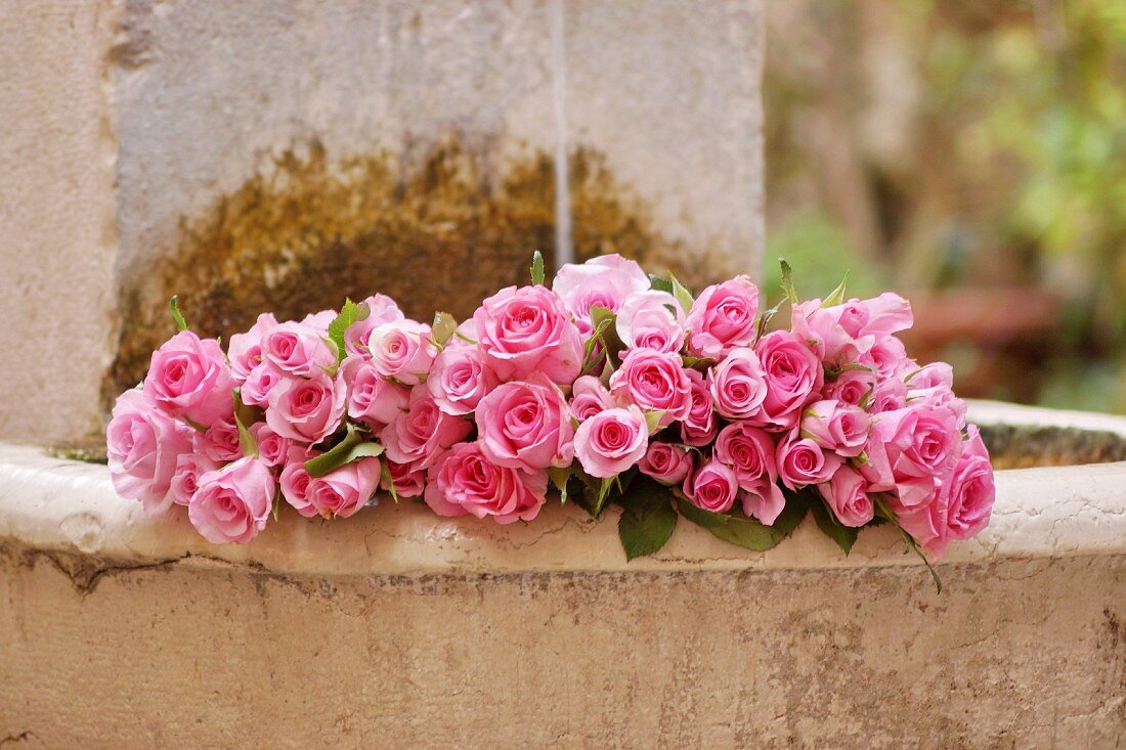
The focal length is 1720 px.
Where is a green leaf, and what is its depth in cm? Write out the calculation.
Pixel: (747, 525)
Edges: (680, 513), (800, 522)
Apparent span = sqrt((800 - 680)**2 + (522 - 513)**2) = 120 px
True span ~ 6.4 cm
Depth = focal length * true span / apparent span = 1720 * 6.4 / 120 = 91.7 cm
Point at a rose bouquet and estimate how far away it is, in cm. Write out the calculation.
Pixel: (566, 415)
Edges: (114, 409), (979, 436)
Apparent span = sqrt((979 - 114)**2 + (436 - 409)**2) = 865 px
True span ~ 45.6 cm
Depth = focal length * true span / apparent span = 1720 * 45.6 / 865 = 90.7 cm
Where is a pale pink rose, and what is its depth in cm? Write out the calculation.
Pixel: (144, 450)
Edges: (136, 389), (155, 516)
Apparent span = sqrt((155 - 136)**2 + (516 - 389)**2) = 128 px
True span ~ 6.9 cm
Depth = focal length * true span / apparent span = 1720 * 6.9 / 128 = 92.7 cm
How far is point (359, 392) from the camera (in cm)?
90.7
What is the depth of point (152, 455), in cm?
91.7
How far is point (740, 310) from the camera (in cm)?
91.3
